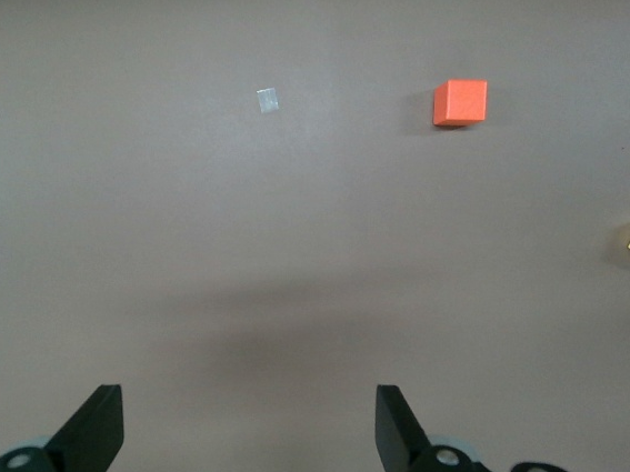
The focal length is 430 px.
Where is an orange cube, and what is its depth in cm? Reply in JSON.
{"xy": [460, 98], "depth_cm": 52.3}
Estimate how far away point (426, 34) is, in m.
0.562
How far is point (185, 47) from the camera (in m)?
0.563
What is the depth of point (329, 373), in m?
0.616
